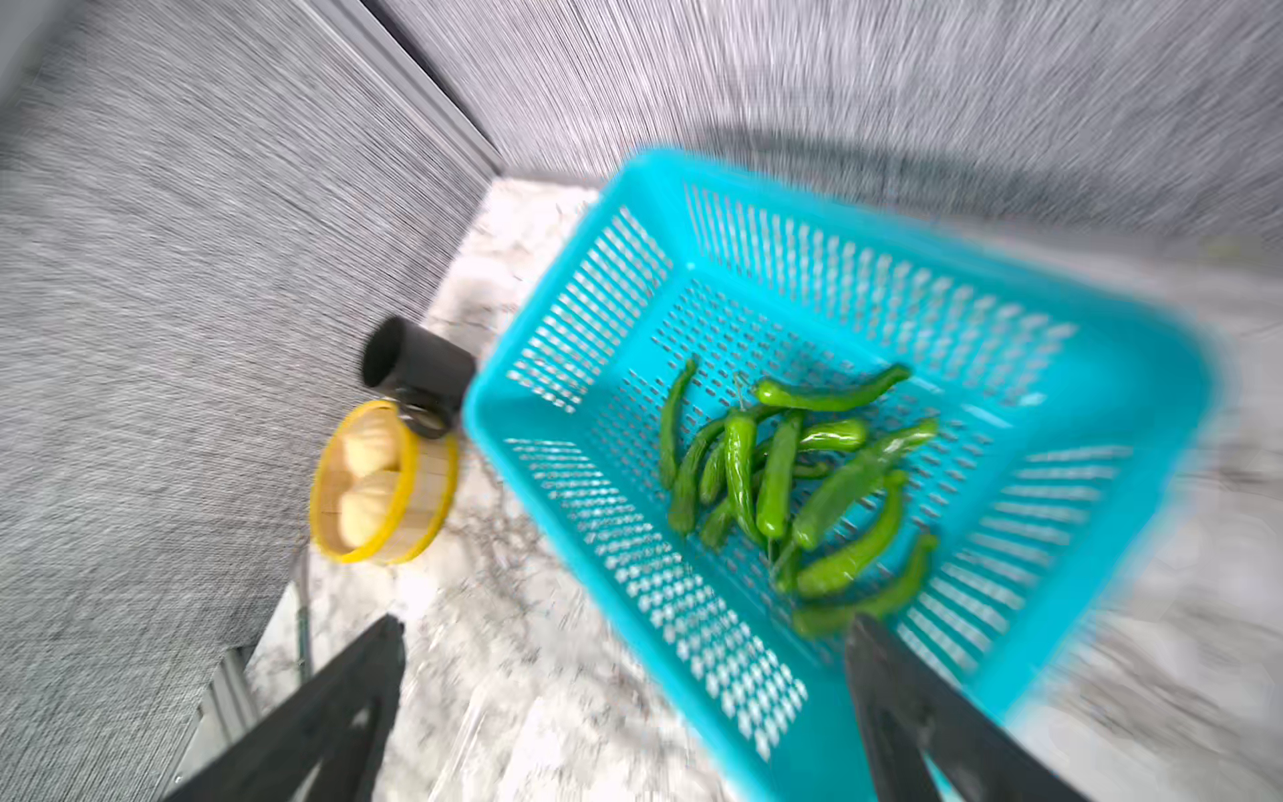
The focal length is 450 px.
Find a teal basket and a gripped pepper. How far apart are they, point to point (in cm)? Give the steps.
Teal basket: at (710, 262), depth ≈ 40.4 cm
Gripped pepper: at (692, 363), depth ≈ 38.8 cm
Offset across the image ≈ 8.7 cm
Depth offset = 40.4 - 38.8 = 1.6 cm
Distance = sqrt(offset across the image^2 + depth offset^2) = sqrt(8.7^2 + 1.6^2) = 8.8 cm
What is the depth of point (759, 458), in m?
0.319
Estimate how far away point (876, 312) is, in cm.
29.5
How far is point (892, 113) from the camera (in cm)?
31.6
